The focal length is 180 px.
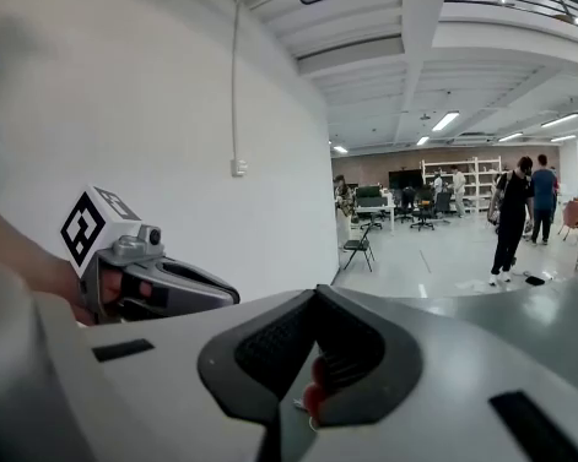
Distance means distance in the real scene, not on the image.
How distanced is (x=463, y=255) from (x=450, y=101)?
115.87 inches

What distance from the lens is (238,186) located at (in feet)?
3.41

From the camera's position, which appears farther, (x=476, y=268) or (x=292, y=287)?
(x=476, y=268)

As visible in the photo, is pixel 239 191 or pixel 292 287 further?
pixel 292 287

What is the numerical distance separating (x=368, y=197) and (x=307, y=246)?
10.328 feet

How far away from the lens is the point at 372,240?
4.21 metres

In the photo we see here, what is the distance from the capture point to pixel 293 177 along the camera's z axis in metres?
1.62

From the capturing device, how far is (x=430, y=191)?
4.36 meters

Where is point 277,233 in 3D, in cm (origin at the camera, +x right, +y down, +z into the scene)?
(-8.4, 1.9, 142.0)

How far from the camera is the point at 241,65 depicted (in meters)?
0.91

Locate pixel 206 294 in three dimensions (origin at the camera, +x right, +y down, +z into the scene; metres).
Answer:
(-0.073, 0.057, 0.162)

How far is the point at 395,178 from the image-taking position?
4.68m

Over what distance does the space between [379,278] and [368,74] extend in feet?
9.73

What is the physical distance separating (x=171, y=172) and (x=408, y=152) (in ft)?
18.41

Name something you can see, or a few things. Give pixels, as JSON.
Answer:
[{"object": "red vacuum cleaner", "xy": [313, 395]}]

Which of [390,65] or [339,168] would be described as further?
[339,168]

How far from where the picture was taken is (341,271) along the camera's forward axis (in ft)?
10.03

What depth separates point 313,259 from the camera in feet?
6.70
